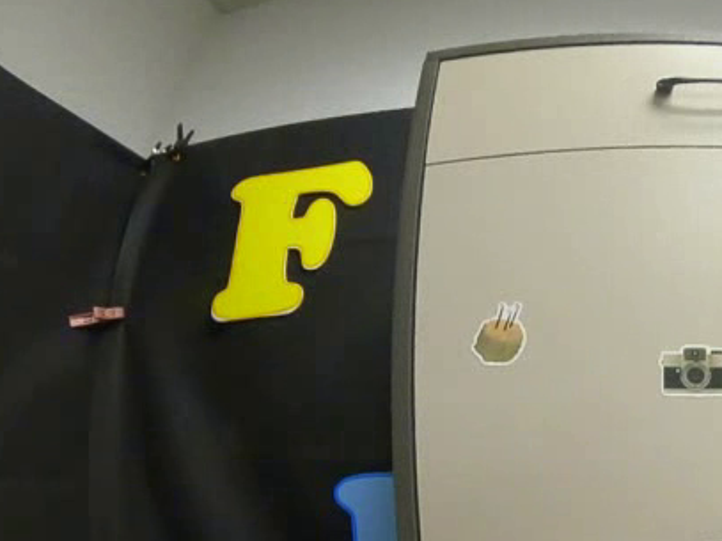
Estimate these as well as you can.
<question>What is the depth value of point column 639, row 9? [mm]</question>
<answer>1291</answer>
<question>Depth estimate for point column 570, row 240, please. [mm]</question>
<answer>418</answer>
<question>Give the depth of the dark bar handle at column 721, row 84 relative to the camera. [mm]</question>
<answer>427</answer>
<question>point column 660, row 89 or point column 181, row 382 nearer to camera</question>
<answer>point column 660, row 89</answer>
